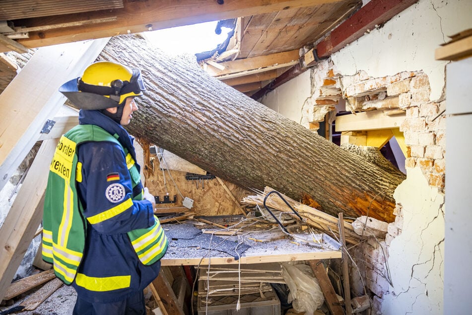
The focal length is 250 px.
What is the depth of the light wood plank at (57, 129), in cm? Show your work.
Edges: (40, 140), (73, 115)
Physical size ~ 26.8 cm
Apparent size = sqrt((73 - 40)**2 + (140 - 115)**2) = 41 px
Depth = focal length * physical size / apparent size = 250 * 26.8 / 41 = 163.4 cm
